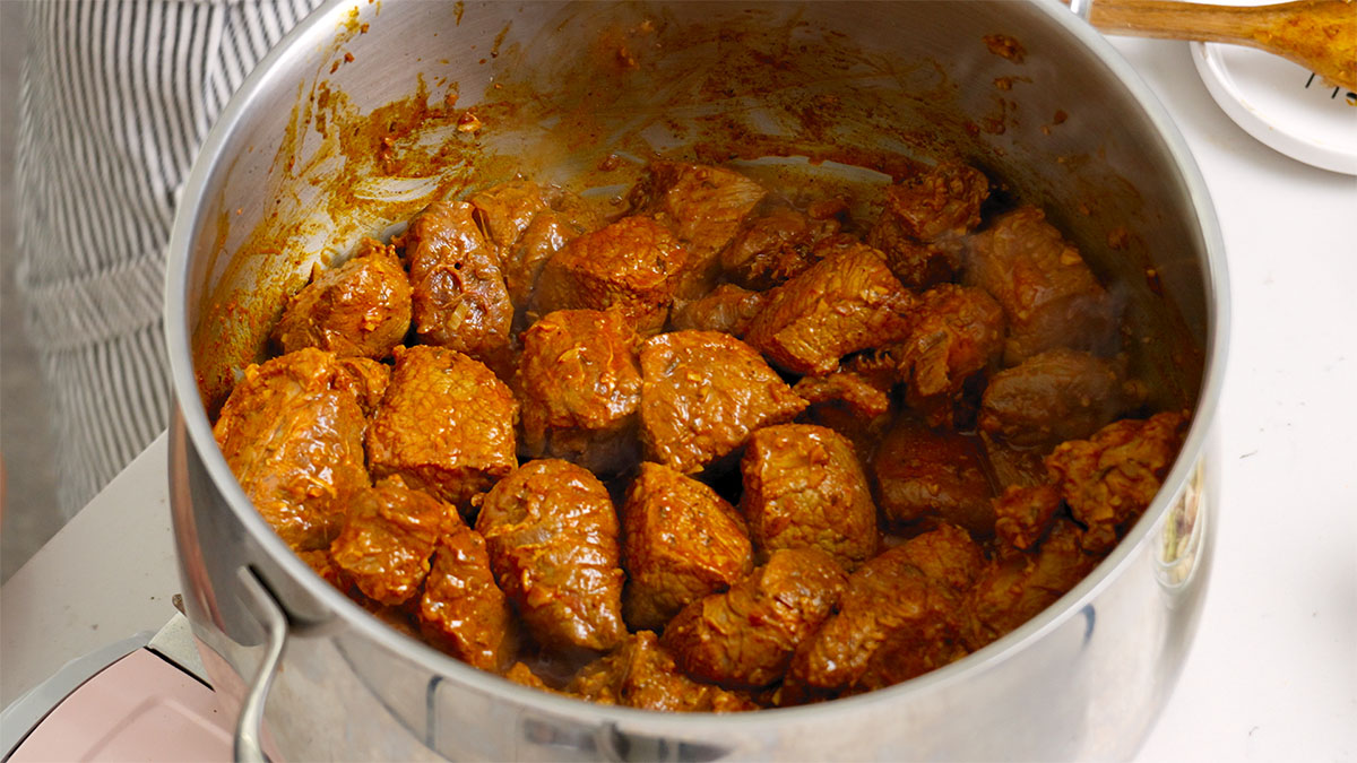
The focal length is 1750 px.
Q: How much jaw opening does the seared meat piece seen at <296, 445> require, in cm?
A: To fit around the seared meat piece seen at <296, 445>, the fingers should spread 3.4 cm.
Q: I want to know how far the seared meat piece seen at <296, 445> is from the camera. In cm, please.
A: Looking through the camera, the seared meat piece seen at <296, 445> is about 42.7 cm away.
